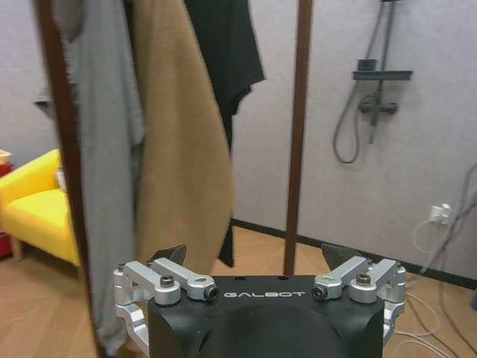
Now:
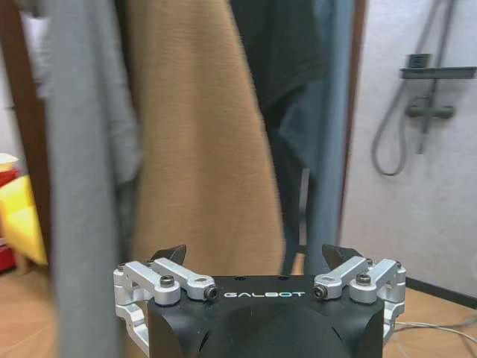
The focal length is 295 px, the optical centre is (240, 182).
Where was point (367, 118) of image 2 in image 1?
[328, 114]
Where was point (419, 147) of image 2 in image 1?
[371, 138]
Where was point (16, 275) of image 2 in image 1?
[14, 261]
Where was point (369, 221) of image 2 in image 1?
[332, 204]
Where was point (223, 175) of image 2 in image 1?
[195, 139]
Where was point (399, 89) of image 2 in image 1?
[353, 89]
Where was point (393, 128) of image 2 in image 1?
[349, 122]
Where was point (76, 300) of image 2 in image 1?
[113, 204]
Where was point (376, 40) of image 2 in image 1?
[333, 47]
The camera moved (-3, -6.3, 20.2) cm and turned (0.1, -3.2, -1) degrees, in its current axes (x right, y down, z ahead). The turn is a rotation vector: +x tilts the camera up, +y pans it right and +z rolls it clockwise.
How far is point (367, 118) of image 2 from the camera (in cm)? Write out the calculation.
Match in image 1: (328, 114)
Lens distortion: small
Corrected for the turn = (328, 114) rotated by (-0.1, 3.2, 1) degrees = (347, 115)
Disparity in x = 347 − 367 = -20 px
Pixels from centre = 347 − 240 = 107 px
Depth = (focal length × move right − pixels from centre × move ahead) / disparity = (295 × (-3) − 107 × 20.2) / (-20) = (-885 − 2161.4) / (-20) = -3046.4 / (-20) = 152.3 cm
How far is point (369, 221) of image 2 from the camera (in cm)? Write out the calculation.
Match in image 1: (332, 204)
Lens distortion: small
Corrected for the turn = (332, 204) rotated by (-0.1, 3.2, 1) degrees = (350, 207)
Disparity in x = 350 − 369 = -19 px
Pixels from centre = 350 − 240 = 110 px
Depth = (focal length × move right − pixels from centre × move ahead) / disparity = (295 × (-3) − 110 × 20.2) / (-19) = (-885 − 2222) / (-19) = -3107 / (-19) = 163.5 cm
